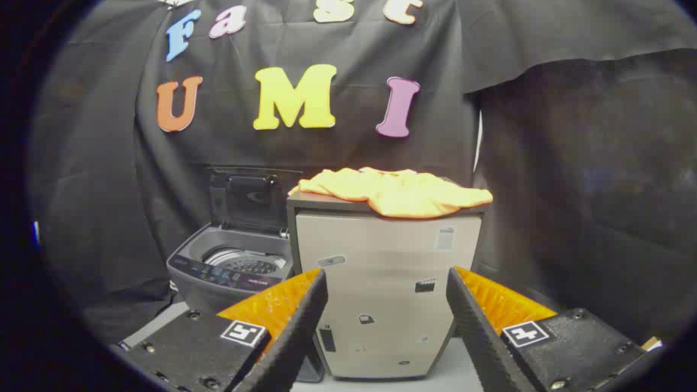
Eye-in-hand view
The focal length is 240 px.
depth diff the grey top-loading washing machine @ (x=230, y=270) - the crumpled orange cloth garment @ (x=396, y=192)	9.0 cm
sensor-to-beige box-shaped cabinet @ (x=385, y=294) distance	47.3 cm
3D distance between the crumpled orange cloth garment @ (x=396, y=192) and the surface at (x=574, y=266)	59.1 cm
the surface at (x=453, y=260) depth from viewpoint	43.6 cm
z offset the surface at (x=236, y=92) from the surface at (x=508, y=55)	39.0 cm
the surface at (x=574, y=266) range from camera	43.6 cm
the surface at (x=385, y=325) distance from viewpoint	50.4 cm
